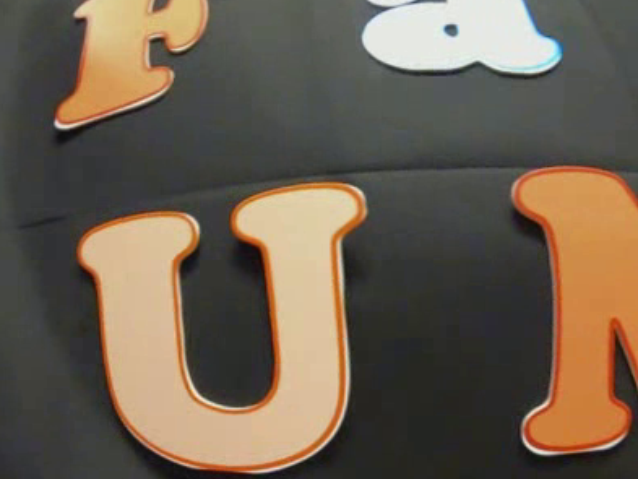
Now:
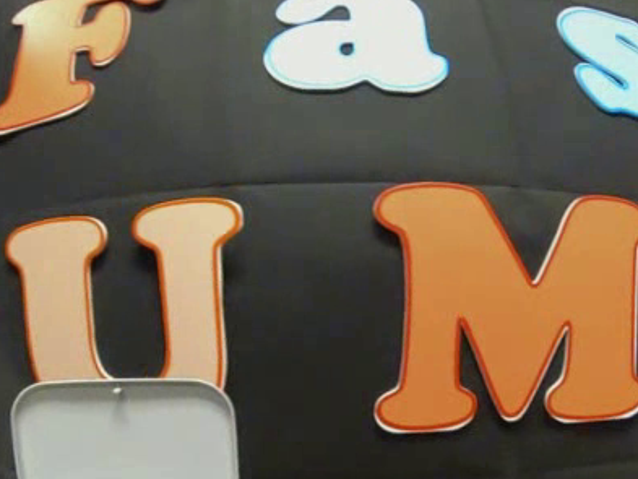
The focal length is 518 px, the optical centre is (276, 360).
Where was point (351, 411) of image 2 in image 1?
[493, 432]
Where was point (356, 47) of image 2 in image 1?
[460, 29]
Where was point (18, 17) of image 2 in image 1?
[80, 10]
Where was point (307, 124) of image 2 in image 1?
[419, 106]
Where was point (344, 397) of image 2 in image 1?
[485, 415]
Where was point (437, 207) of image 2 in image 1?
[578, 193]
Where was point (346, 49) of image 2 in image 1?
[450, 30]
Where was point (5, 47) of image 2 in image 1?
[68, 41]
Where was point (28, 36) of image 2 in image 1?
[93, 27]
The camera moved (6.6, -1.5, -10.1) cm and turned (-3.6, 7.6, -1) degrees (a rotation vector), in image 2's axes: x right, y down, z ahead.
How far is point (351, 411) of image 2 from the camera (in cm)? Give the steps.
Same point in image 1: (493, 432)
Lens distortion: too large to triangulate
Estimated depth ≈ 62.6 cm
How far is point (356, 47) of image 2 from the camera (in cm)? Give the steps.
Same point in image 1: (460, 29)
Lens distortion: too large to triangulate
Estimated depth ≈ 61.7 cm
